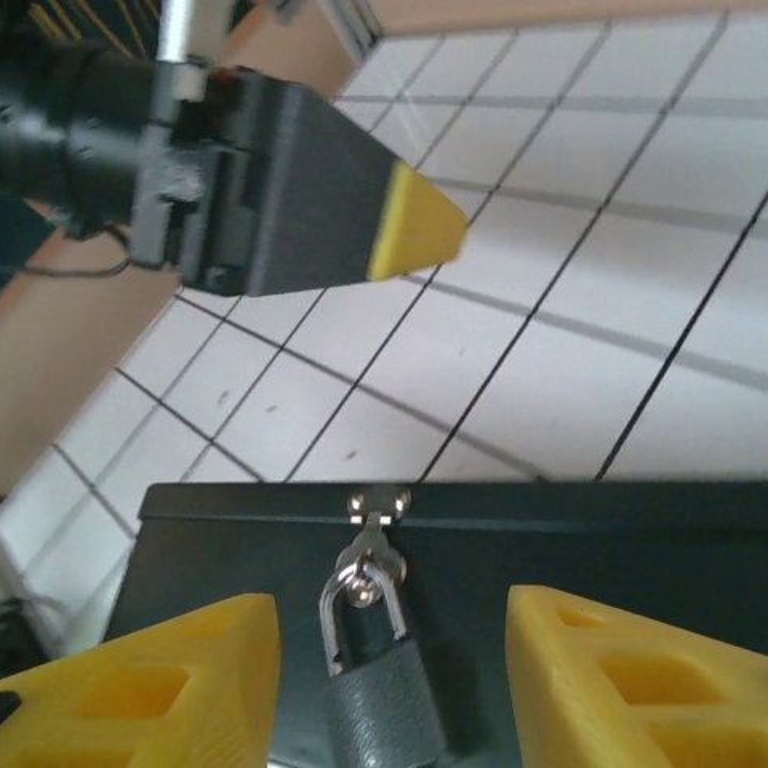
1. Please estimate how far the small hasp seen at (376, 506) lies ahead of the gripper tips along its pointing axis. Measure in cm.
9.6
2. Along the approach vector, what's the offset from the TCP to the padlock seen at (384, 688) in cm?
4.4
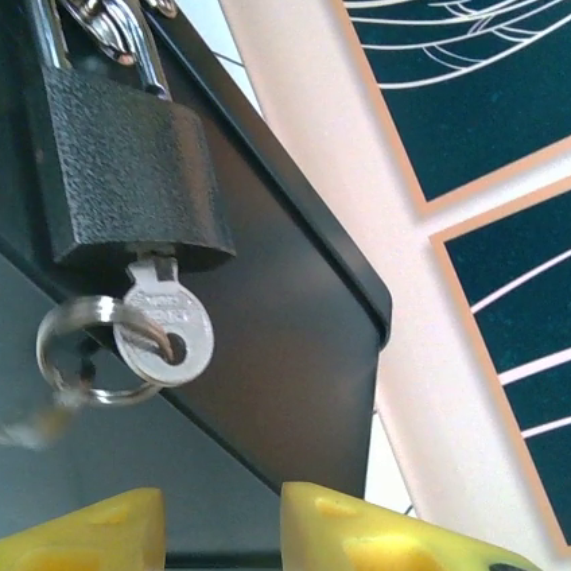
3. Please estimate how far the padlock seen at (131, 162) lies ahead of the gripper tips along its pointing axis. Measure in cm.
2.0
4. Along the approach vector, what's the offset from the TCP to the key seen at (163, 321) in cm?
0.9
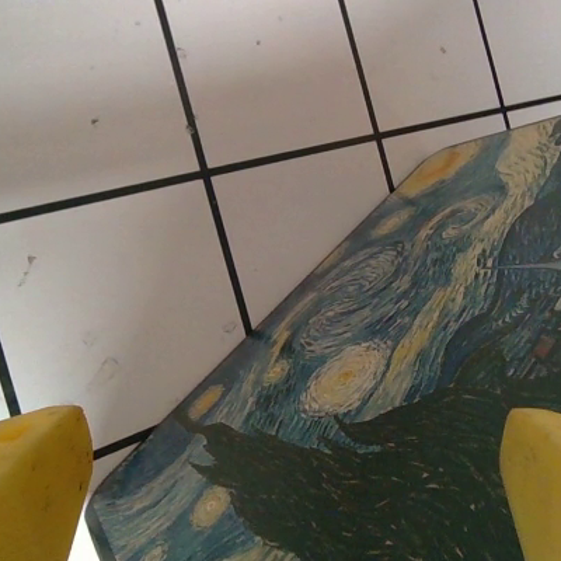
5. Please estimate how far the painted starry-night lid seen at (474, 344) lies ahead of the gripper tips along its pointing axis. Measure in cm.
4.6
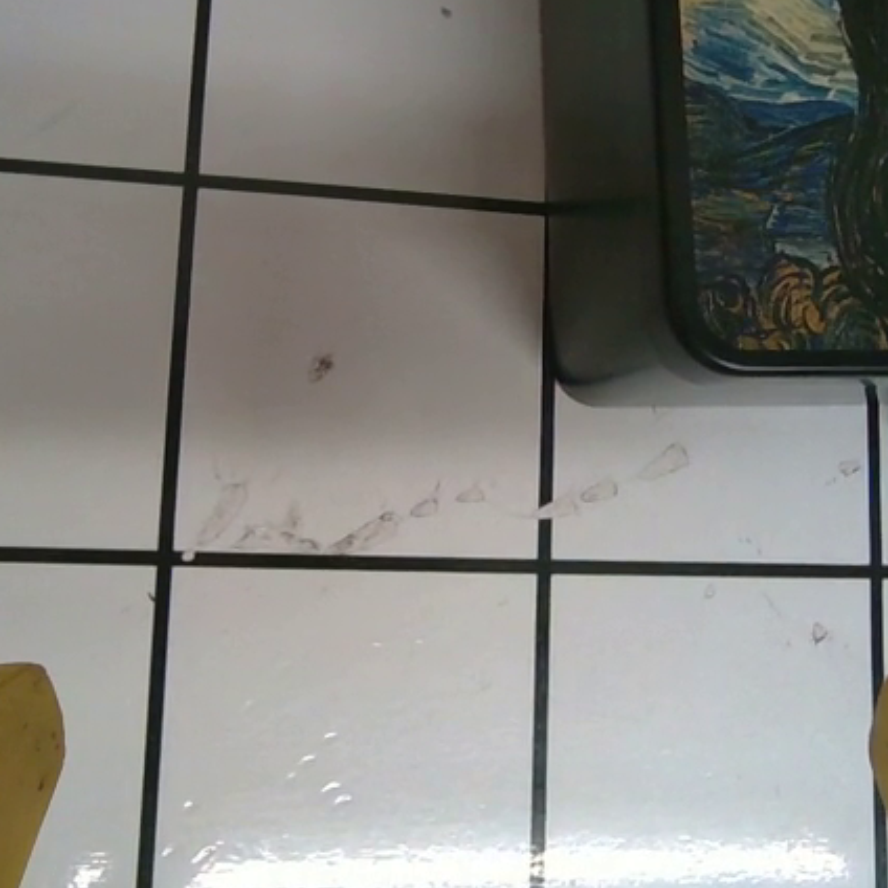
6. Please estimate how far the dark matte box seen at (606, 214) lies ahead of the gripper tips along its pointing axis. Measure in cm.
11.2
